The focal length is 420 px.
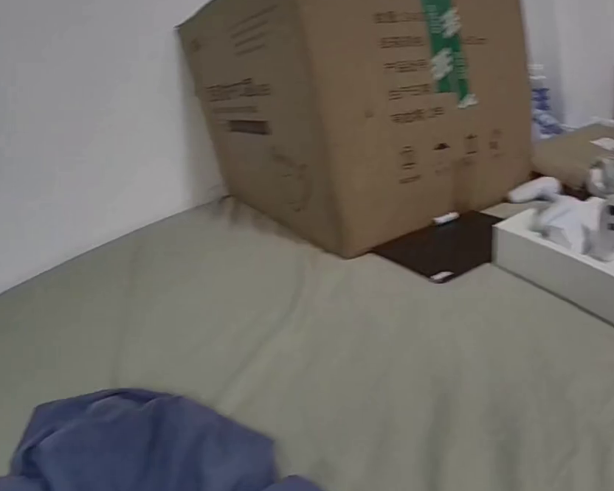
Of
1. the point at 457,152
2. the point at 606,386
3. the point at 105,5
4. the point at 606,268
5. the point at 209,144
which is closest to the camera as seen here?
the point at 606,386

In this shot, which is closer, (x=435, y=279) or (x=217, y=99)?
(x=435, y=279)

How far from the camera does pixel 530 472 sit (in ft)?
0.955

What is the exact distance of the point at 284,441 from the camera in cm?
36.3

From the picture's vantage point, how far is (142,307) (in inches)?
25.85

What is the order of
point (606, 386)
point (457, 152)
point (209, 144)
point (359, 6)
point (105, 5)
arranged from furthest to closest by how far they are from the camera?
point (209, 144), point (105, 5), point (457, 152), point (359, 6), point (606, 386)

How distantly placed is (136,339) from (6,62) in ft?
2.649

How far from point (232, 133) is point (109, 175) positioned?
1.150 feet

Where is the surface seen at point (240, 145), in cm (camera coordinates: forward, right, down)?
(94.6, -14.4, -23.2)

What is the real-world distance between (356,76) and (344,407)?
1.537 feet

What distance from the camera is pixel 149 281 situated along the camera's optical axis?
29.43 inches

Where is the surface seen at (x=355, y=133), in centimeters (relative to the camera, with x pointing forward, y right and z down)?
(63.7, 7.6, -17.4)

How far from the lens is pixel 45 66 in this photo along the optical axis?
862mm

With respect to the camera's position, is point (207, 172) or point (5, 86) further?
point (207, 172)

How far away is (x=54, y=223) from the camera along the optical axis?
3.175 feet

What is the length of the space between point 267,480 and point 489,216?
2.135 ft

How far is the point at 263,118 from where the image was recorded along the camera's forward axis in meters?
0.785

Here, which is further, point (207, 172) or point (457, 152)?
point (207, 172)

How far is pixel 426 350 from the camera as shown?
0.456 m

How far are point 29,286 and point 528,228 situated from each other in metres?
1.062

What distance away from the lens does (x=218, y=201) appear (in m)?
1.133

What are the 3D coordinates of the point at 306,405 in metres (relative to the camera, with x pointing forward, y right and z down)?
(0.404, 0.002, 0.162)

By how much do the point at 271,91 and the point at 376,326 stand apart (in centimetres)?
44.8
